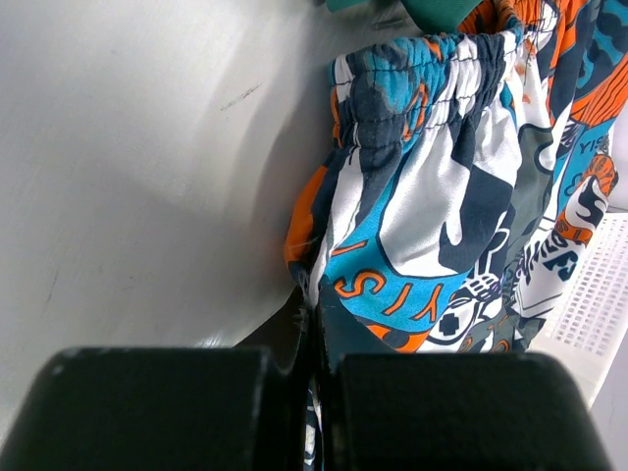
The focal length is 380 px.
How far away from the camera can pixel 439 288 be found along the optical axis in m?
0.144

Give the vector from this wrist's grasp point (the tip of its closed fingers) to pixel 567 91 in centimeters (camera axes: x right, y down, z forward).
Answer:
(13.0, -9.1, 4.2)

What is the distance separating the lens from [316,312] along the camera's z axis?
106 mm

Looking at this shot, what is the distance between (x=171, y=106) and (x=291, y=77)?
0.132 ft

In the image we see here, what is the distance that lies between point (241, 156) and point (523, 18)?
0.124 meters

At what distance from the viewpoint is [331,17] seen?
0.394 ft

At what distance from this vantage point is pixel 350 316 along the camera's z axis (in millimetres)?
102

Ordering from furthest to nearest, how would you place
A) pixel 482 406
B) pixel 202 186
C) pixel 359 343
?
pixel 202 186 > pixel 359 343 > pixel 482 406

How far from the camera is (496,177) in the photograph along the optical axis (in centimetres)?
13.6

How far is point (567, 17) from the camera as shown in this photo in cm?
16.5

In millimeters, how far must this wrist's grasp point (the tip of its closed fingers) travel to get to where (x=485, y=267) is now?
100

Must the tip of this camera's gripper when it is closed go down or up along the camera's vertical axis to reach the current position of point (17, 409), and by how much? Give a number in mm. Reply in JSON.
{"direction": "down", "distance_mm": 23}

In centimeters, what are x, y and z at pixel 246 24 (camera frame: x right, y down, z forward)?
(-1.8, -5.7, 10.2)

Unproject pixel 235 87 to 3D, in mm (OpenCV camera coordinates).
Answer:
(-21, -41, 104)

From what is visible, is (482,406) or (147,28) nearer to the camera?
(482,406)

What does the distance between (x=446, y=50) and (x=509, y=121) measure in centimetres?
4.7

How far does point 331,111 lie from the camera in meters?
0.133

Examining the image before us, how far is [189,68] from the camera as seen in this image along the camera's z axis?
3.72 inches

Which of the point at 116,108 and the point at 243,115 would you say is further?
the point at 243,115

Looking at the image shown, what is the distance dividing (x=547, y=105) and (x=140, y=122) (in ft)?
0.620

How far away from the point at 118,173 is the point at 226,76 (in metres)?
0.038

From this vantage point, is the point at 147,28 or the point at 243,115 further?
the point at 243,115

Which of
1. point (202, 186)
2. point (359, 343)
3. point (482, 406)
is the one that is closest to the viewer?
point (482, 406)

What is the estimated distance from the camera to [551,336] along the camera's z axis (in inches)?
23.66

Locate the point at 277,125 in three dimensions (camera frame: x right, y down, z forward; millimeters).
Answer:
(-11, -35, 118)

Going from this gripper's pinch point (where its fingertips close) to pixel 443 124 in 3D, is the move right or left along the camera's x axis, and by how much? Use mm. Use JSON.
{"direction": "right", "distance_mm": 42}

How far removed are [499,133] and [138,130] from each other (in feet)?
0.378
